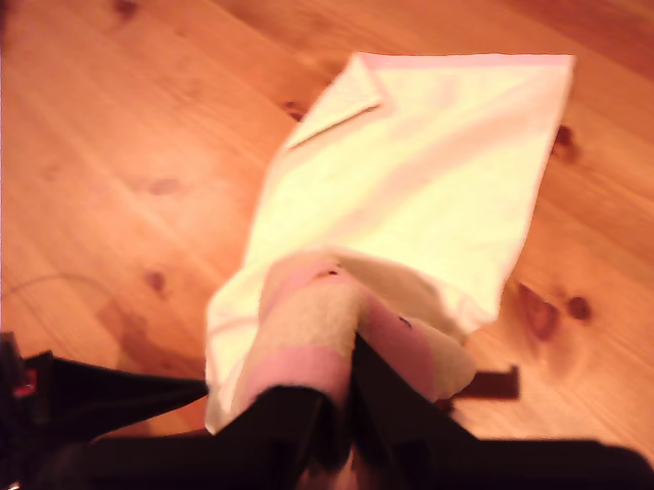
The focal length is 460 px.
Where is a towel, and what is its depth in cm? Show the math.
Position in the image: (393, 216)
Endpoints: (260, 196), (502, 285)
Span in pixels = √((502 - 260)² + (285 - 196)²) = 258 px
Real span ≈ 19.9 cm
Distance from the camera = focal length · real span / span in pixels = 460 · 19.9 / 258 = 35.5 cm
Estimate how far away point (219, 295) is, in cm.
36.1
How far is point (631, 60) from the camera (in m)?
0.355
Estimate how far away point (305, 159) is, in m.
0.386
